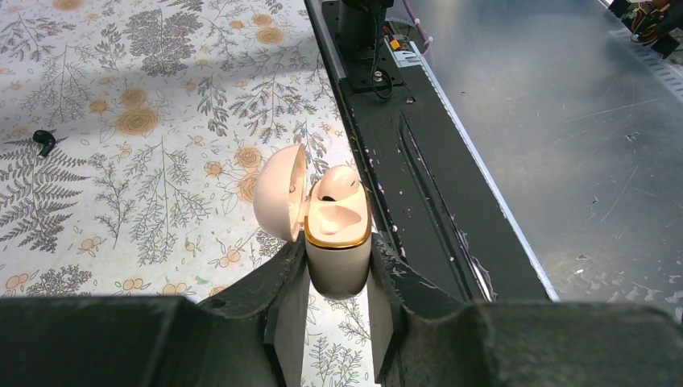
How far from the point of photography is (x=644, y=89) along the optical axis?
1.604 ft

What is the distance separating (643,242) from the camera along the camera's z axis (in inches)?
14.00

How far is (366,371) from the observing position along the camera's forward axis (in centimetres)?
27.8

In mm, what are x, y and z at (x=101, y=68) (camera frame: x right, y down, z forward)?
(-310, -165, 440)

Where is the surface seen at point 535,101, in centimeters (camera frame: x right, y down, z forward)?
(25.6, -12.8, 45.8)

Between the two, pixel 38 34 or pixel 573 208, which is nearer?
pixel 573 208

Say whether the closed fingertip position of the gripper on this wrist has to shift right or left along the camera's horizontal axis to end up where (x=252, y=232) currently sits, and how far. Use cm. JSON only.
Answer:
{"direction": "left", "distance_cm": 8.5}

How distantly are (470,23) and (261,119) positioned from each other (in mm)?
374

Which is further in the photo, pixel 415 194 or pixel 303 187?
pixel 415 194

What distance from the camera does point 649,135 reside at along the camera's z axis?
0.44 metres

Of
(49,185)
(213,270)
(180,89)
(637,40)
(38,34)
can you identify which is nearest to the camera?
(213,270)

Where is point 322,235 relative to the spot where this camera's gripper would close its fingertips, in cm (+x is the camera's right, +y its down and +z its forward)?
(-0.4, -0.7, -4.0)

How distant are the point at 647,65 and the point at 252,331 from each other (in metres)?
0.70

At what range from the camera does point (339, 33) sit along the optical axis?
0.47 meters

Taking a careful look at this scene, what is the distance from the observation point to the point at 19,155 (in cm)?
36.3

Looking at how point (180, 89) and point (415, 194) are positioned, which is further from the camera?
point (180, 89)

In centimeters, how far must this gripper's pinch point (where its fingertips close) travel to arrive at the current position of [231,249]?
20.5

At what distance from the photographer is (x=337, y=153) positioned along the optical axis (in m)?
0.39

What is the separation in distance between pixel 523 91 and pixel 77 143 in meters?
0.55

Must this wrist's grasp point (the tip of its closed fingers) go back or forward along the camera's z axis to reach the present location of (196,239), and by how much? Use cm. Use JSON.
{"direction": "forward", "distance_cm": 17.8}

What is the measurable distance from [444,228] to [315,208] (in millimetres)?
254

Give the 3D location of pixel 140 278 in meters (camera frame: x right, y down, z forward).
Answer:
(-0.179, 0.072, 0.304)

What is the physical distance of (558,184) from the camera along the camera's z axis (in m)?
0.39

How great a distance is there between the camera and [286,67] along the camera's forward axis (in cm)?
46.4

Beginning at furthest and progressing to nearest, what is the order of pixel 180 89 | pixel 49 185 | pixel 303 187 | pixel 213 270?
1. pixel 180 89
2. pixel 49 185
3. pixel 213 270
4. pixel 303 187

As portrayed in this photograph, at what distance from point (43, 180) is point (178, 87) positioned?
0.578 feet

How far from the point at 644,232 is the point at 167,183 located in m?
0.50
